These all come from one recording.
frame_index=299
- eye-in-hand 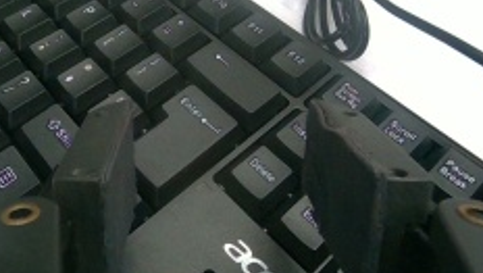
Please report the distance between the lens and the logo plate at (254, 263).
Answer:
0.124 m
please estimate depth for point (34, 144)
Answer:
0.132 m
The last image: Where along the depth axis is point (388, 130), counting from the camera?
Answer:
0.146 m
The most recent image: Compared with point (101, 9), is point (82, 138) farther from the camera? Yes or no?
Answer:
No
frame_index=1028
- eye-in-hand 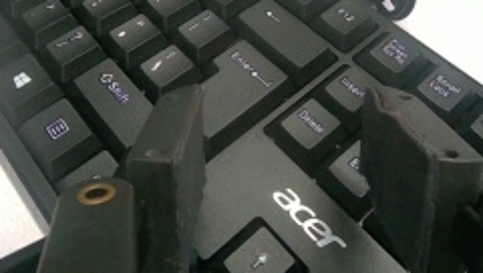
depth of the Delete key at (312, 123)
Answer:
0.130 m
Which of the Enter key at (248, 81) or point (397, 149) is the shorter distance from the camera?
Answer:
Point (397, 149)
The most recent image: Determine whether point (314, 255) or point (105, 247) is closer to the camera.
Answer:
Point (105, 247)
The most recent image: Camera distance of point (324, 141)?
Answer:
0.128 m
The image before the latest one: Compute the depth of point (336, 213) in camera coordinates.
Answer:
0.089 m
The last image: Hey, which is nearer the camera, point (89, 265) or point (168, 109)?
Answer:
Point (89, 265)
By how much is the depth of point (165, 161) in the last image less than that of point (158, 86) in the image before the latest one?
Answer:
0.075 m
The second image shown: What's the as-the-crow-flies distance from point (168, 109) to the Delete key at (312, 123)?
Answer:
0.055 m
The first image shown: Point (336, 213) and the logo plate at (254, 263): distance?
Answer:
0.043 m
